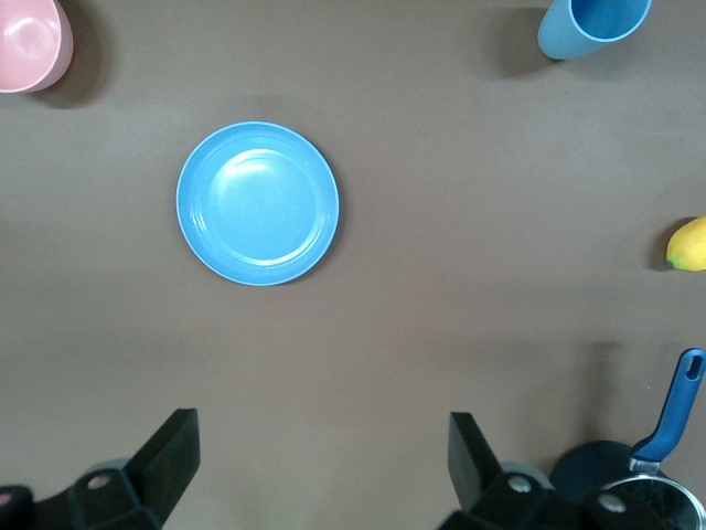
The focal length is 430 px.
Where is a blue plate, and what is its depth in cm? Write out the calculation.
Pixel: (257, 203)
Endpoints: (198, 144), (317, 263)
Apparent span = sqrt((317 - 198)^2 + (263 - 144)^2) = 168 px
Physical span: about 20.4 cm
Depth = focal length * physical span / apparent span = 430 * 20.4 / 168 = 52.2 cm
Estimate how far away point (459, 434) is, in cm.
13.1
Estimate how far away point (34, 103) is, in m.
0.527
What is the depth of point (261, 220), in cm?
54.5
